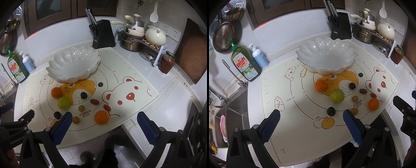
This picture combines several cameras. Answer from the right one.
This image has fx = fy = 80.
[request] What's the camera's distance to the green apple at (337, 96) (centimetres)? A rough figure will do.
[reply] 23cm or so.
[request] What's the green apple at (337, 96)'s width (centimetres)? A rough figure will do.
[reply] I'd say 5cm.
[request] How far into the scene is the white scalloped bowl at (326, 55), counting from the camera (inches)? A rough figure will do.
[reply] I'd say 15in.
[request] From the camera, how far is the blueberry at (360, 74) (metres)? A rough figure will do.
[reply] It's about 0.29m away.
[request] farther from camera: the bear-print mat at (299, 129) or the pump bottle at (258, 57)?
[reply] The farther one is the pump bottle.
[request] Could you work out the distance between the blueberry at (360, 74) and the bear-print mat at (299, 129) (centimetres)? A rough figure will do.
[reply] Around 32cm.
